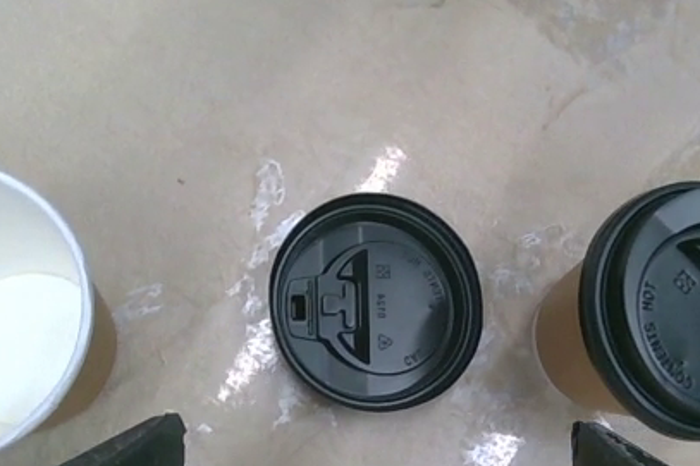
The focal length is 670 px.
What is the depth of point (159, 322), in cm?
27.9
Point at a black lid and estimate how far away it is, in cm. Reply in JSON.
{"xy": [375, 286], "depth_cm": 29.1}
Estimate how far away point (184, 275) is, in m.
0.283
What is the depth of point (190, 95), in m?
0.296
